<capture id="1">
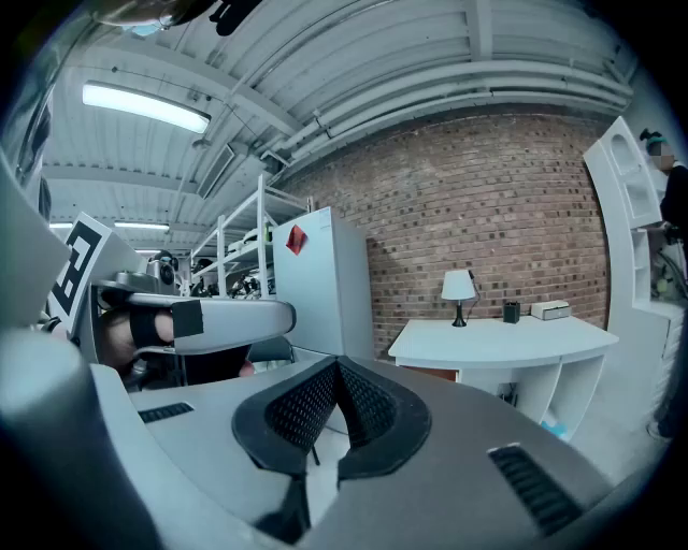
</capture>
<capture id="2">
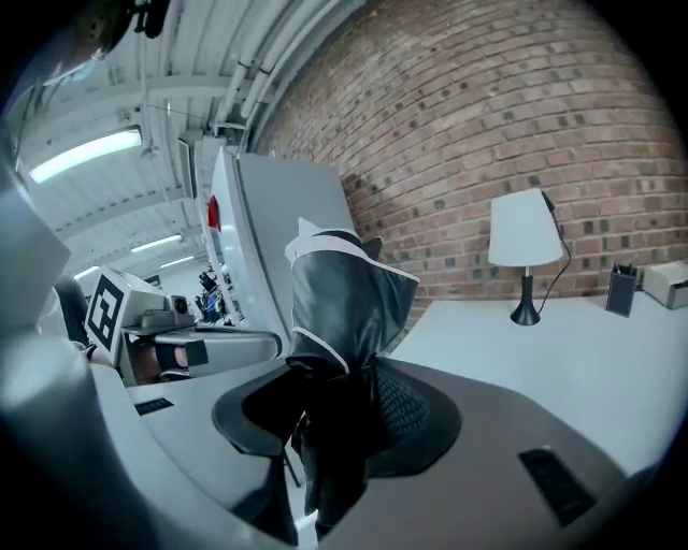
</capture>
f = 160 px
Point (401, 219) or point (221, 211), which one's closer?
point (221, 211)
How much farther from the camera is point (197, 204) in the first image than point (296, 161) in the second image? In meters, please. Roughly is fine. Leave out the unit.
1.8
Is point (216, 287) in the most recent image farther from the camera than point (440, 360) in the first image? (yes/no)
Yes.
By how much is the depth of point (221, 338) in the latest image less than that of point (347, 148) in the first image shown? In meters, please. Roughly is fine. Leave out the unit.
1.4
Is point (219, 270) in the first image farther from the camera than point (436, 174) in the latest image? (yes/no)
Yes.
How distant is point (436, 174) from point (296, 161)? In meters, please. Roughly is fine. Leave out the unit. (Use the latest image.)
0.6
